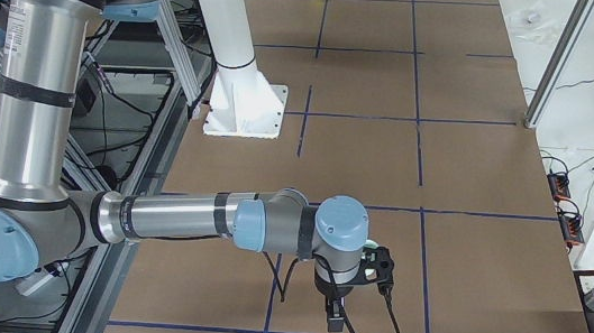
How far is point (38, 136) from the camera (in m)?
0.570
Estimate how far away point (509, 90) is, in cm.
156.5
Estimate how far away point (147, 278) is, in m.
1.105
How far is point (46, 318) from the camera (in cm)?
179.3
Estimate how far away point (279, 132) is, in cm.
141.9
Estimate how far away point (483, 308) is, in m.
1.059
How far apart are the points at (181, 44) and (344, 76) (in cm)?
60.1
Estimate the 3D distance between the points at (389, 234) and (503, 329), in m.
0.385
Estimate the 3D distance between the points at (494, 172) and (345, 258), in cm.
88.9
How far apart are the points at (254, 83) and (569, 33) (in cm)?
94.4
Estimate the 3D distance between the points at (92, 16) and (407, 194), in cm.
90.8
